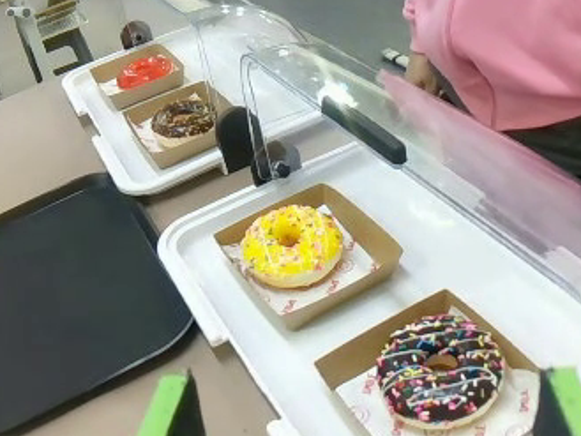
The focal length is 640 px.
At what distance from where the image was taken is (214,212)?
2.192 ft

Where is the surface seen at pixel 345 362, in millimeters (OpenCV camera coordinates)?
(41, 111, 485)

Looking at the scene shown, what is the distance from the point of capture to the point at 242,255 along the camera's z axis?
0.597 metres

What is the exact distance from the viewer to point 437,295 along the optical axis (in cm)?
50.3

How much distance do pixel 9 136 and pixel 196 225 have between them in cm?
55.8

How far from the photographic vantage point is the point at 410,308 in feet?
1.645

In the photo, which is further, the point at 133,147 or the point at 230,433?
the point at 133,147

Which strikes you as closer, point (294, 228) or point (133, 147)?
point (294, 228)

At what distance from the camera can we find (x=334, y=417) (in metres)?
0.469

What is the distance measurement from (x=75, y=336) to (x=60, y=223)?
203mm

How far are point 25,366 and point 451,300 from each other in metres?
0.412

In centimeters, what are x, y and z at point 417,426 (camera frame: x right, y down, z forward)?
(8.4, 14.1, 41.4)

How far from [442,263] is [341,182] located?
177 mm

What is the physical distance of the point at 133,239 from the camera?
0.728 m

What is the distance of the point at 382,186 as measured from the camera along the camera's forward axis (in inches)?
26.62

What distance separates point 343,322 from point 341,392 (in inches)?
2.87

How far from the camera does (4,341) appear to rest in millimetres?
632

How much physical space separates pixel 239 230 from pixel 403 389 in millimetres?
269

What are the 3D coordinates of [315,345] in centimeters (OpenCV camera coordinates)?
(2.0, 10.6, 52.7)

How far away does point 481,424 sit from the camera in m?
0.412

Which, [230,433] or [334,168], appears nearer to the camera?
[230,433]
